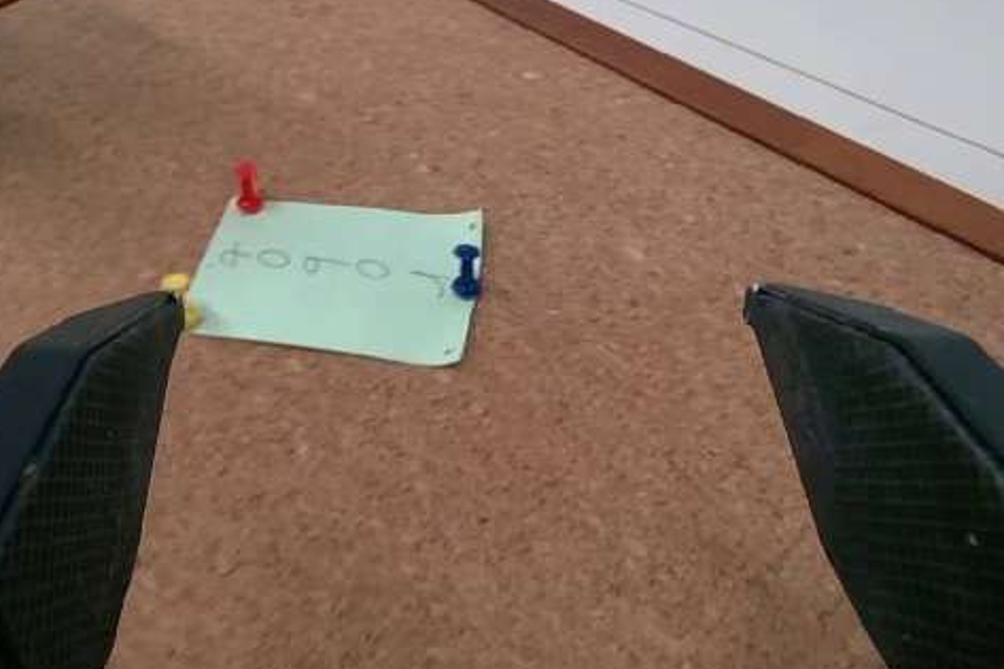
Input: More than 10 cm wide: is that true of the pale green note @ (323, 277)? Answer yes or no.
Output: No.
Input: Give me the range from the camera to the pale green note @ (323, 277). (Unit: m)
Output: 0.225 m.
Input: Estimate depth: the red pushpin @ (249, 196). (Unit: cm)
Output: 24.4 cm.
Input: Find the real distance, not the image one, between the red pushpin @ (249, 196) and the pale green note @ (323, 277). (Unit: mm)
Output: 38 mm.
